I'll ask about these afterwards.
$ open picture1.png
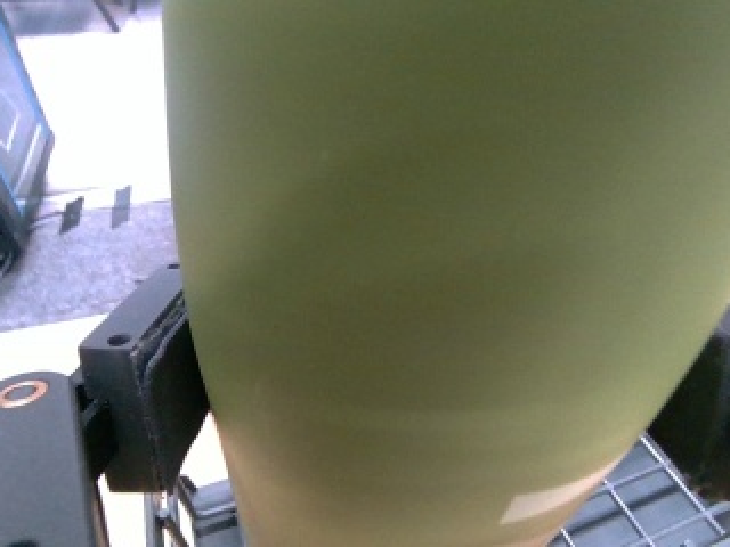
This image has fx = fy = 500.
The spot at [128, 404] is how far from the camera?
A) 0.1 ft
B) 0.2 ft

B

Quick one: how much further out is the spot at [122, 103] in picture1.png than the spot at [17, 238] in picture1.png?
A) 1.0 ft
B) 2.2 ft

B

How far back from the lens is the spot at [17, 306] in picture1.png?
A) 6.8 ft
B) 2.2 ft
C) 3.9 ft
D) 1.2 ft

C

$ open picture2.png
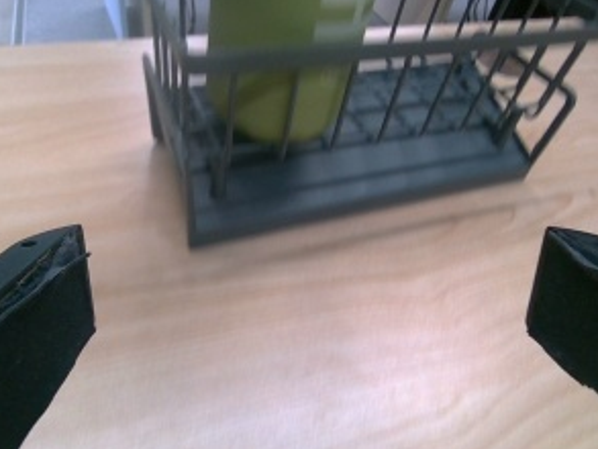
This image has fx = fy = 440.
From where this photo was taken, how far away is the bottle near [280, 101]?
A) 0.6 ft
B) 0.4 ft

A

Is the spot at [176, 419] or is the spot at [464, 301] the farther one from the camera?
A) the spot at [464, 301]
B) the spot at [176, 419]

A

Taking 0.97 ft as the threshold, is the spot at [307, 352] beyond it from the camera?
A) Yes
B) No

B

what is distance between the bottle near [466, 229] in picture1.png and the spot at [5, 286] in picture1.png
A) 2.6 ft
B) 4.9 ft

B

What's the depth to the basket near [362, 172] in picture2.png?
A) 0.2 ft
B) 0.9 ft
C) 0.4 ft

B

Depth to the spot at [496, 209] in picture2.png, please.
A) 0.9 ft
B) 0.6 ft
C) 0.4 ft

A

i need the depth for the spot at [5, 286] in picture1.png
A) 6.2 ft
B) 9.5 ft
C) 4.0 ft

C

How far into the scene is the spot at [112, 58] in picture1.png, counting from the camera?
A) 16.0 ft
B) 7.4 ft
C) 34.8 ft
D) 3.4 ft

B

